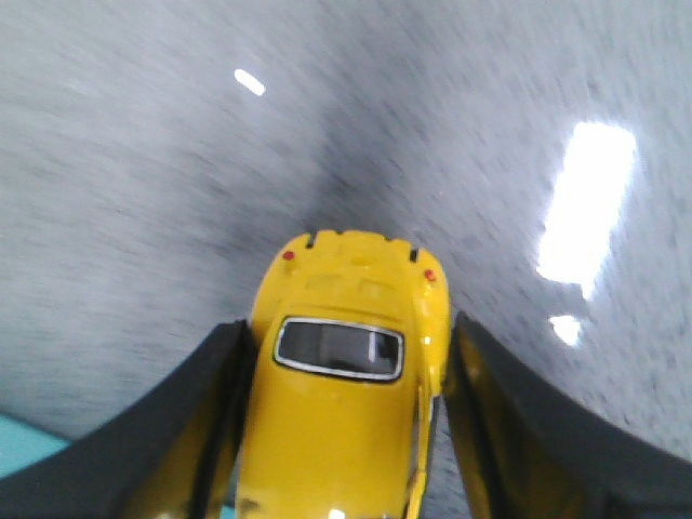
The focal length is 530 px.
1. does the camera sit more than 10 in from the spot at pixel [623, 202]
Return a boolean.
false
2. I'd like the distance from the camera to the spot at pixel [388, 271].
0.117 m
